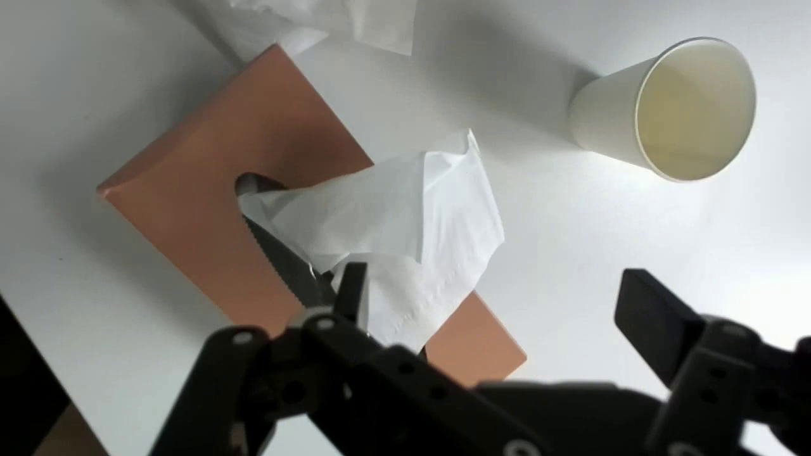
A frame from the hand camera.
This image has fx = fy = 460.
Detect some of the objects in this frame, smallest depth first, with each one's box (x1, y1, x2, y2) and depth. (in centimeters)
1. white tissue: [239, 131, 504, 351]; 22.6 cm
2. brown tissue box: [98, 46, 526, 385]; 23.5 cm
3. white paper cup: [570, 37, 756, 182]; 33.9 cm

